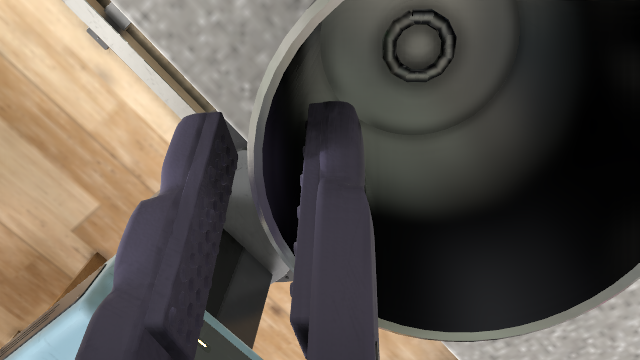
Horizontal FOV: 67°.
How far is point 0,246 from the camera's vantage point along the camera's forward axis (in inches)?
58.20

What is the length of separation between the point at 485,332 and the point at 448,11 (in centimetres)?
12.9

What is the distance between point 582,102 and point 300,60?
0.08 metres

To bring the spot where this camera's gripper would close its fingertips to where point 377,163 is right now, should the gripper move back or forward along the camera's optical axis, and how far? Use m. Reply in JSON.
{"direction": "forward", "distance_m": 0.066}

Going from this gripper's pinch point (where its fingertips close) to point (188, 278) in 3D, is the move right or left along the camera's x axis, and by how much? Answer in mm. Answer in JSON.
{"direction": "left", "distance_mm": 22}

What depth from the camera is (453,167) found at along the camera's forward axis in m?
0.18

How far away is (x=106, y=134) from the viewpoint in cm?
126.2

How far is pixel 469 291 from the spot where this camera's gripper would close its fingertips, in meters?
0.06

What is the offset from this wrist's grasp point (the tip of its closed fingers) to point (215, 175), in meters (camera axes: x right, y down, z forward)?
(-0.021, 0.012, -0.010)

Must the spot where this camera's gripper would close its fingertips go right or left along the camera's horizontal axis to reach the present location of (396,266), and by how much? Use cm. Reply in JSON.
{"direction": "right", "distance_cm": 2.3}

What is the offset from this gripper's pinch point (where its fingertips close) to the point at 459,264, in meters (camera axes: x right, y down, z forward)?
(0.041, 0.036, 0.015)

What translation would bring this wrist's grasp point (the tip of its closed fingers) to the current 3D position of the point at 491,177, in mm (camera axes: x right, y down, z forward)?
(61, 12, 46)

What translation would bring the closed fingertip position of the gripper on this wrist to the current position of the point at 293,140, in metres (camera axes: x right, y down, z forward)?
(-0.005, 0.002, 0.013)

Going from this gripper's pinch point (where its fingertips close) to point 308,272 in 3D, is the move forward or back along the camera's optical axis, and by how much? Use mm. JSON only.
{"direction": "back", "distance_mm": 37}

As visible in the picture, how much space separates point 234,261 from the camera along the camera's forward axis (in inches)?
39.66

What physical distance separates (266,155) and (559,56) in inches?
4.19

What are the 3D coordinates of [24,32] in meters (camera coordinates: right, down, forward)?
(-0.708, -0.354, 1.153)

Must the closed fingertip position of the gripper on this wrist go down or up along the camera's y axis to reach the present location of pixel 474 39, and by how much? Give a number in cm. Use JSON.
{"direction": "up", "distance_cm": 4.4}

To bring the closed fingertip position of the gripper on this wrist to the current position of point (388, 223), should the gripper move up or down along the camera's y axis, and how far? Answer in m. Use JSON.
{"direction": "down", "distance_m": 0.026}

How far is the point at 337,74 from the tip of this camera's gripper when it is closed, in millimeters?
93
